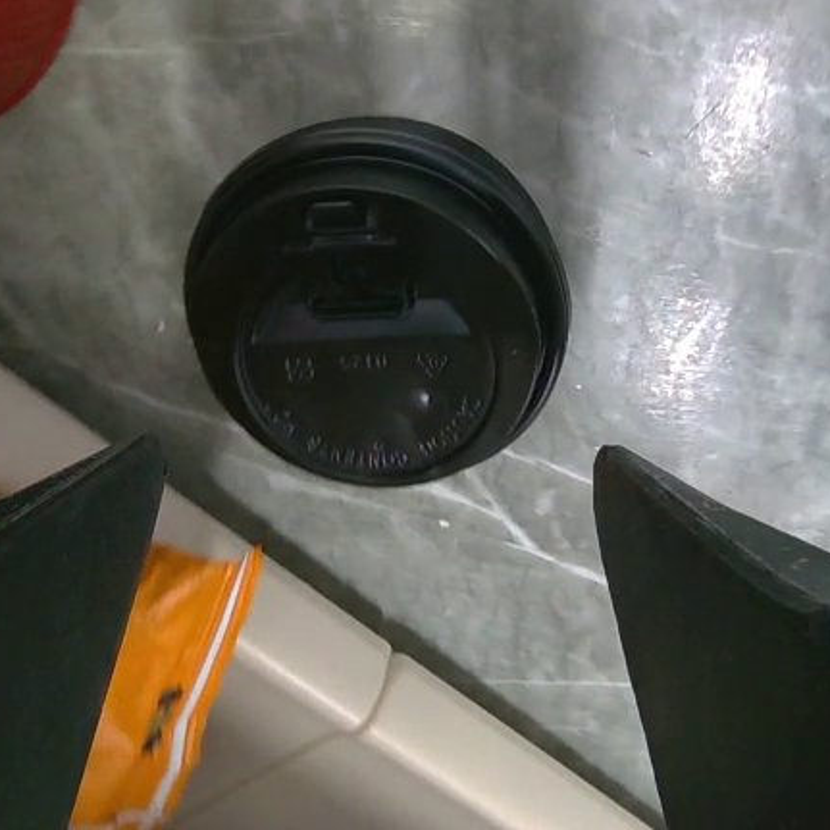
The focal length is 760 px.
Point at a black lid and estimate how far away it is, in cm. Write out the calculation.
Pixel: (380, 305)
Endpoints: (312, 128), (442, 474)
Apparent span = √((442 - 312)² + (474 - 128)²) = 370 px
True span ≈ 8.5 cm
Distance = focal length × true span / apparent span = 760 × 8.5 / 370 = 17.5 cm
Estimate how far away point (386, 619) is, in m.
0.24
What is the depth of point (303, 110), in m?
0.16
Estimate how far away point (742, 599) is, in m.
0.09
